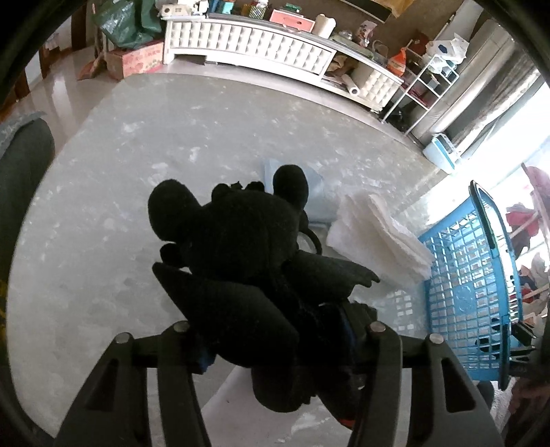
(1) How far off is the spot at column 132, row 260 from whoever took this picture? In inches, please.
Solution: 6 inches
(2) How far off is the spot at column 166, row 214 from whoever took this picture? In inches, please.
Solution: 3 inches
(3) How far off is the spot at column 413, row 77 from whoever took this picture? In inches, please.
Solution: 39 inches
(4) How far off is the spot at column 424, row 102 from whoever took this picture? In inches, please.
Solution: 46 inches
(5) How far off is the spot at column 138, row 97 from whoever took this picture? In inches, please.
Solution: 9 inches
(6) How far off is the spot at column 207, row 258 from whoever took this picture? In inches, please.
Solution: 3 inches
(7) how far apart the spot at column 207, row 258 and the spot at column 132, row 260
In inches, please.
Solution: 5 inches
